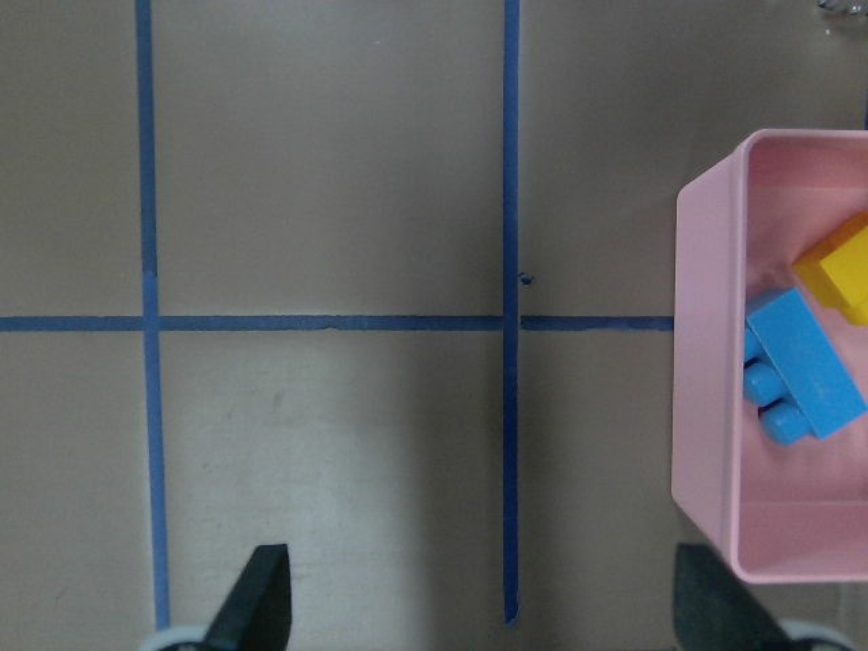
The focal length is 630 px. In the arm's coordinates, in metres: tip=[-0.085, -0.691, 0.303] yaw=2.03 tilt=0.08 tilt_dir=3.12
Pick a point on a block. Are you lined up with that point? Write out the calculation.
Block: at (803, 389)
Going straight down, the gripper lands at: (442, 390)
Error right in the image ≈ 0.241 m
Error up in the image ≈ 0.001 m
Image right, in the arm's axes = (cos(yaw), sin(yaw)) = (cos(2.03), sin(2.03)) = (-0.443, 0.896)
Image up, in the arm's axes = (-sin(yaw), cos(yaw)) = (-0.896, -0.443)
Move = error right × image right + error up × image up = 0.241 × (-0.443, 0.896) + 0.001 × (-0.896, -0.443) = (-0.108, 0.215) m
Target = tip + move = (-0.085, -0.691) + (-0.108, 0.215) = (-0.193, -0.476) m
Distance to move = √((-0.108)² + 0.215²) = 0.241 m
Lined up (within 0.02 m)? 0.241 ≥ 0.02, so no
